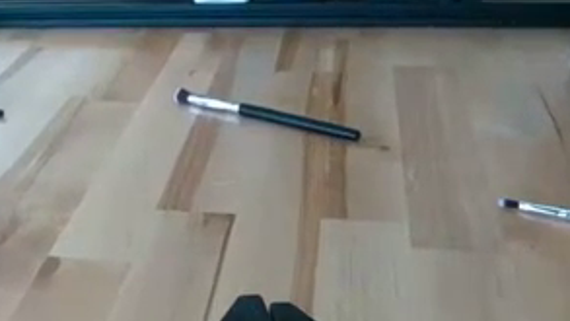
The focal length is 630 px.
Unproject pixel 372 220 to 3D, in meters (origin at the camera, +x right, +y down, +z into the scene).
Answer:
(0.043, 0.031, 0.324)

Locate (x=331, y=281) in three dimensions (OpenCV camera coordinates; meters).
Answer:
(0.020, 0.055, 0.285)

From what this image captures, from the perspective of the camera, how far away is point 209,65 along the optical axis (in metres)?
0.500

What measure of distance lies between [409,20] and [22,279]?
1.297 feet

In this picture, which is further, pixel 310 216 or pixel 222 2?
pixel 222 2

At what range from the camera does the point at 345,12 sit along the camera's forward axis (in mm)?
561

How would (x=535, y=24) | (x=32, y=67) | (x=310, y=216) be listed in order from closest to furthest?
(x=310, y=216)
(x=32, y=67)
(x=535, y=24)

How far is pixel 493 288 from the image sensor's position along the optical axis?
0.282 m

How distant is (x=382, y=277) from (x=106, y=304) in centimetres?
12.5

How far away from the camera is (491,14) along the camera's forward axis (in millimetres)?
551

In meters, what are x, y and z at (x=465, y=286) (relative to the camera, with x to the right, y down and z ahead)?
(0.079, 0.056, 0.283)

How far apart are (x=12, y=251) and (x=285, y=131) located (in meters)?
0.183

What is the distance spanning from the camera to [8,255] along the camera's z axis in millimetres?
300

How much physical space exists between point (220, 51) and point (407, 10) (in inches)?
6.38

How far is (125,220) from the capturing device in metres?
0.324

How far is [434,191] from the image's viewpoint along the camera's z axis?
1.138 ft

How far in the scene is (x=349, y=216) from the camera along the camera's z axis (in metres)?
0.328

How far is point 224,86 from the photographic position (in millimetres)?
464

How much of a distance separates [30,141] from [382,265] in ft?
0.797

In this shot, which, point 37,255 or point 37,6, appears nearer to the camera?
point 37,255

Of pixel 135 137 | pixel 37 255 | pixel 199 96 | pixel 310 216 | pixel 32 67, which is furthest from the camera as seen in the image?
pixel 32 67

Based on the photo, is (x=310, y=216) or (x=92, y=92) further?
(x=92, y=92)

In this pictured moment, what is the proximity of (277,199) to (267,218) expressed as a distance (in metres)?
0.019
